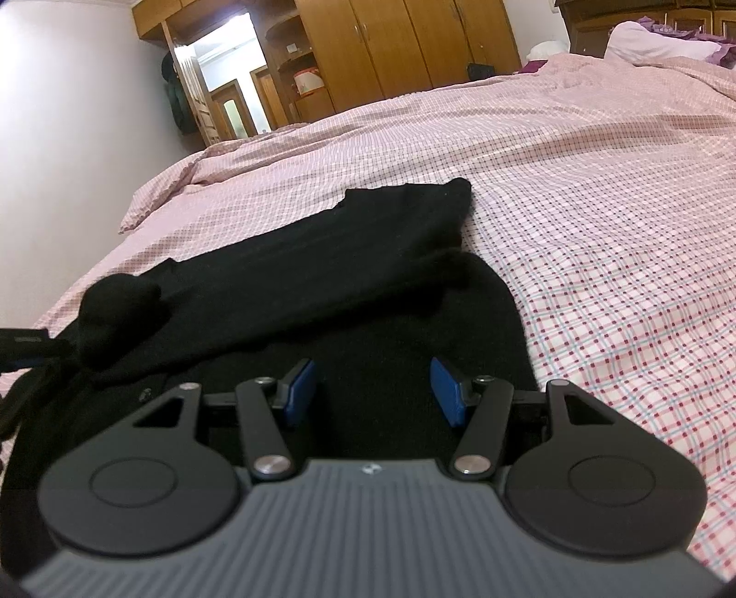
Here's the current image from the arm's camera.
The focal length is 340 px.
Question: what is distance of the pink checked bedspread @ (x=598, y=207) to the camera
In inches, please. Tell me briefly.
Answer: 8.3 inches or so.

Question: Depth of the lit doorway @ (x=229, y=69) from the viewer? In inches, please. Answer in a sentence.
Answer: It's about 118.9 inches away.

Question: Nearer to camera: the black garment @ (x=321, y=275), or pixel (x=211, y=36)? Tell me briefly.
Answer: The black garment @ (x=321, y=275), by the look of it.

